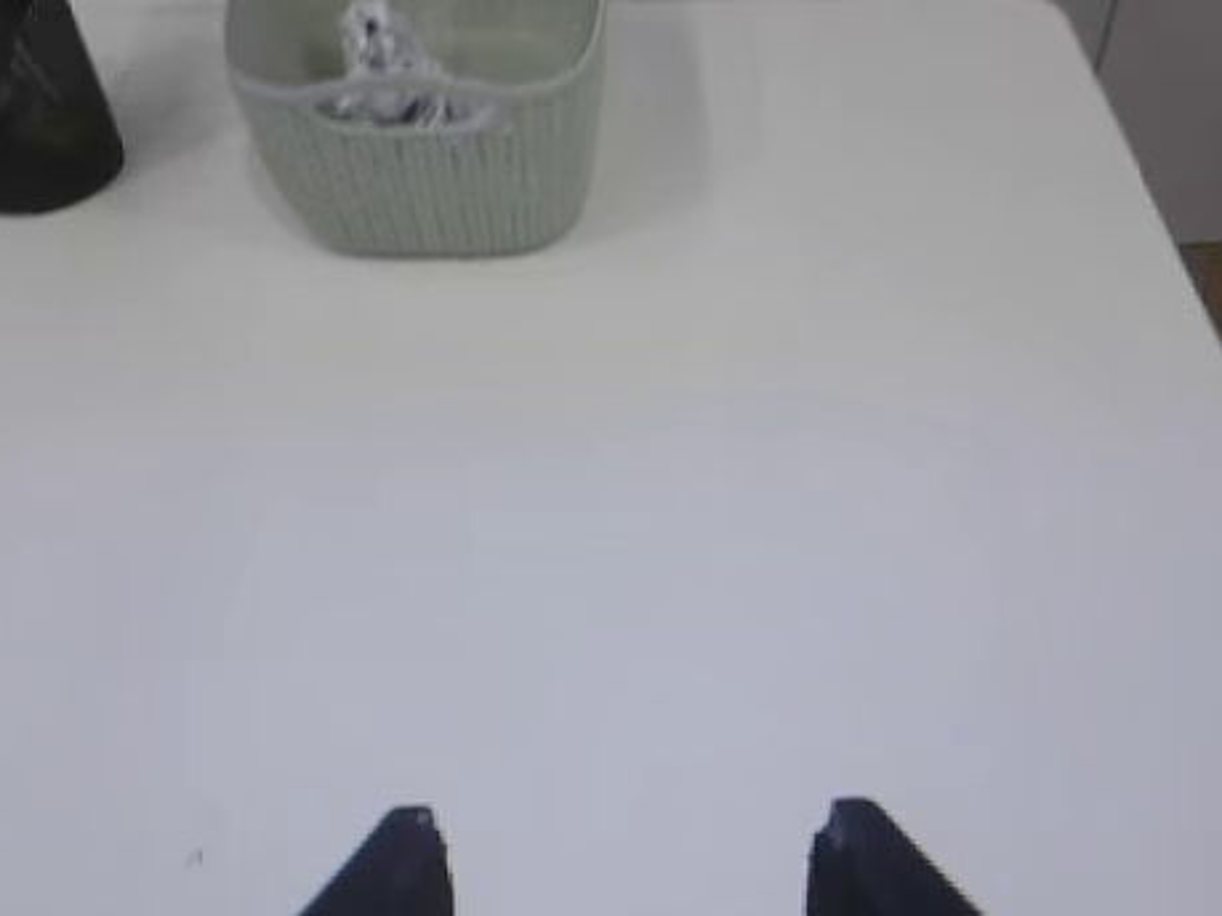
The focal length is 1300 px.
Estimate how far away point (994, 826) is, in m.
0.41
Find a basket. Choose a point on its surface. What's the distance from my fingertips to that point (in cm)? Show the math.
Where the fingertips would meet: at (621, 843), depth ≈ 12.1 cm
Basket: at (488, 179), depth ≈ 53.3 cm
Ahead = object depth − fingertip depth = 53.3 − 12.1 = 41.2 cm
Right of the fingertips ≈ -5.8 cm
Down from the fingertips ≈ -18.4 cm
Distance = √(ahead² + right² + down²) = √(41.2² + (-5.8)² + (-18.4)²) = 45.5 cm
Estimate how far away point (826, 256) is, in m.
0.58
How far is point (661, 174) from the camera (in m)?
0.61
